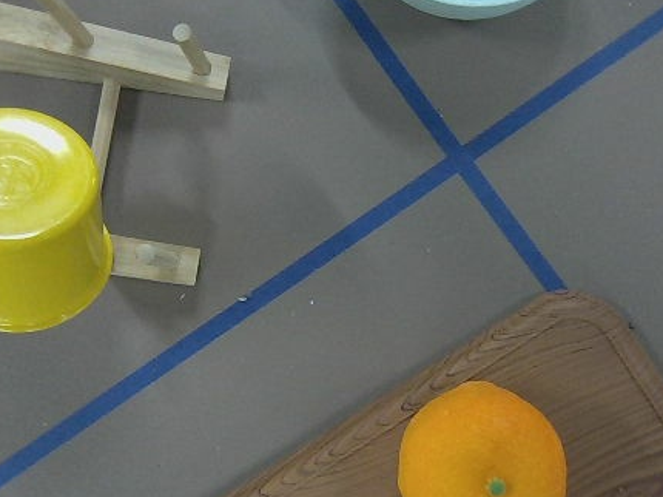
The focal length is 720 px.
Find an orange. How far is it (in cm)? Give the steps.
Position in the image: (483, 463)
Edges: (398, 470), (565, 470)
Span in pixels = 565 - 398 = 167 px
True span ≈ 7.0 cm
Distance = focal length × true span / span in pixels = 720 × 7.0 / 167 = 30.2 cm
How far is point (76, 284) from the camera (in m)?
0.310
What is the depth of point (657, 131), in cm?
38.0
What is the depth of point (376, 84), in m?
0.384
